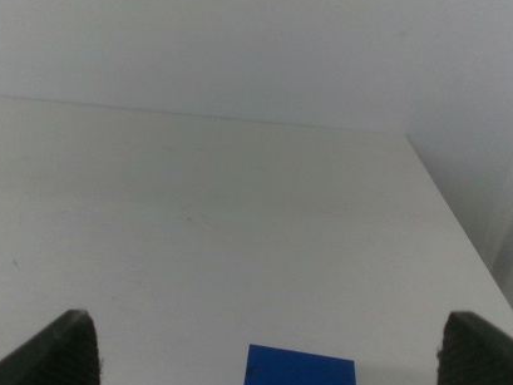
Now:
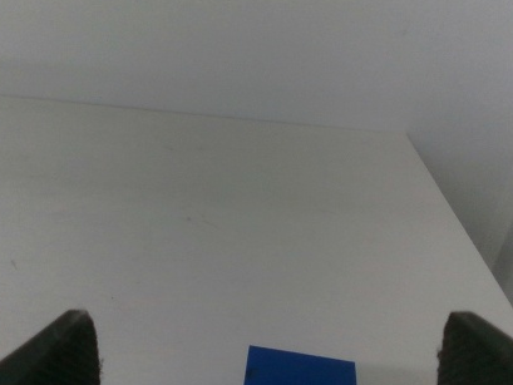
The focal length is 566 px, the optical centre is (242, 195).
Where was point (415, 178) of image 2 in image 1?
[415, 179]
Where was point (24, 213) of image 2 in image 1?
[25, 214]
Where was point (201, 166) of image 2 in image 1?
[201, 167]
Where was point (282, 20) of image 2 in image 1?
[282, 22]
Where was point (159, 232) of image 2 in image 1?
[160, 233]
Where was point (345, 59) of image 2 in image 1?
[345, 60]
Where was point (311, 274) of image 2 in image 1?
[311, 274]
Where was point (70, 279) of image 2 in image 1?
[71, 279]
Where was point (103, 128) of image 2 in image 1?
[103, 129]
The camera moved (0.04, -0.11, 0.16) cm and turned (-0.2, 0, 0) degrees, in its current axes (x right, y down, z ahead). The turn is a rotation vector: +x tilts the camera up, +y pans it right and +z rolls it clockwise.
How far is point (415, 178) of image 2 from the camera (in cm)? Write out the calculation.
Same point in image 1: (415, 179)
Lens distortion: small
Without the rotation = (415, 179) rotated by (0.2, 0, 0) degrees = (415, 177)
Shift in y = 177 - 178 = -1 px, too small to triangulate
Estimated depth ~ 56.4 cm
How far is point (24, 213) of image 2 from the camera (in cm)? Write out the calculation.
Same point in image 1: (25, 214)
Lens distortion: small
Without the rotation = (25, 214) rotated by (0.2, 0, 0) degrees = (25, 212)
Shift in x = 25 - 24 = 1 px, too small to triangulate
Estimated depth ~ 42.9 cm
